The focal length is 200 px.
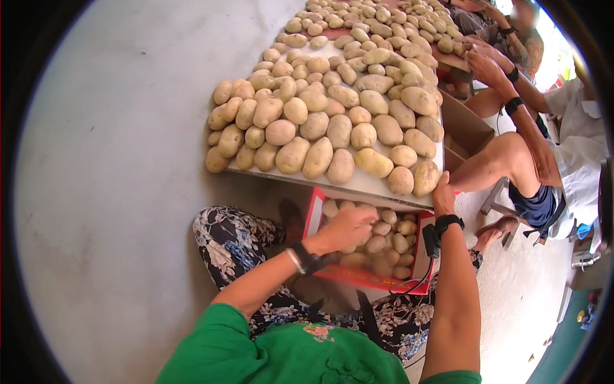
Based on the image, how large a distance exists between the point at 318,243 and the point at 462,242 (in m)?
0.244

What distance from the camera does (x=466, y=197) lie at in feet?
2.330

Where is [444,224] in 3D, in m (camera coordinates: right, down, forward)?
(0.236, 0.034, 0.297)

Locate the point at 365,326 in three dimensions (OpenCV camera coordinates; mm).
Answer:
(128, 296, 406)

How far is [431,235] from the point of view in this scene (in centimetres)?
34.3

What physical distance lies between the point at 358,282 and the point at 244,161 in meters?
0.445

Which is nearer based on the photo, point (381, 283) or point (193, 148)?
point (193, 148)

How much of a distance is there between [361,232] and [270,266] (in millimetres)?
175

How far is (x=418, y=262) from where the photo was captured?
1.871 feet

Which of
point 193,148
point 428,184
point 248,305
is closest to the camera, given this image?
point 248,305

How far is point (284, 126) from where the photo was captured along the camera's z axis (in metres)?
0.392

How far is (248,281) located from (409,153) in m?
0.383

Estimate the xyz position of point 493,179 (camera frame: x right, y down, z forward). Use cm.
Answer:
(45.3, -6.4, 33.4)

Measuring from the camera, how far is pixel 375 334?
370 millimetres

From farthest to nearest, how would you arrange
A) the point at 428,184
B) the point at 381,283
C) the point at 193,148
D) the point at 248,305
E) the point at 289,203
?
1. the point at 289,203
2. the point at 381,283
3. the point at 193,148
4. the point at 428,184
5. the point at 248,305

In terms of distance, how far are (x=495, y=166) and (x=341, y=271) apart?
528 millimetres

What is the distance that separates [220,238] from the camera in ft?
1.354

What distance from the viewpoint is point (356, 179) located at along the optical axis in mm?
414

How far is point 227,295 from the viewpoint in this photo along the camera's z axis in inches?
10.74

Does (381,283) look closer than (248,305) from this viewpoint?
No

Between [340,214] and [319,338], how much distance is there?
21.4 cm

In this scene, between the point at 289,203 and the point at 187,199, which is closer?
the point at 187,199

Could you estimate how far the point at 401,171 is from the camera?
355mm
